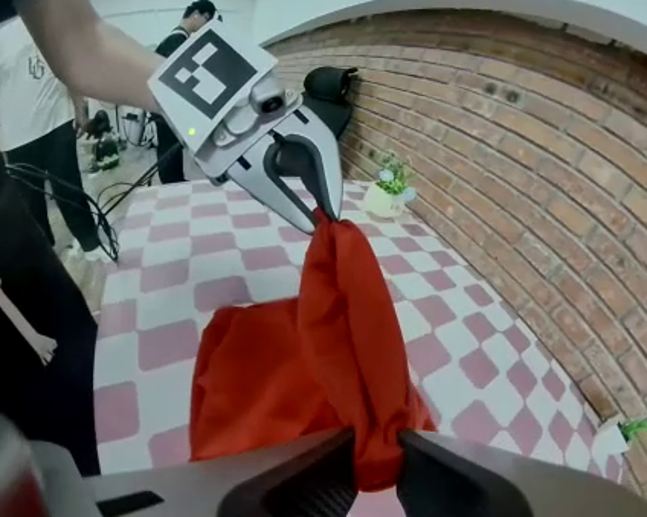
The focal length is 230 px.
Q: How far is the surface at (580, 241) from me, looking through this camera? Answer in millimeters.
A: 309
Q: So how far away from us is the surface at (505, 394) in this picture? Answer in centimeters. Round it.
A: 26
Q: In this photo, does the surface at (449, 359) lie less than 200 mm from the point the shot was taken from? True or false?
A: false
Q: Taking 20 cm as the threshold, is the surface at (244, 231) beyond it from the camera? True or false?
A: true
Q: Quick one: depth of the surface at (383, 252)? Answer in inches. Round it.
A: 21
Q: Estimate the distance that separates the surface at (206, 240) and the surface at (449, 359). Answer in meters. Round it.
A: 0.50
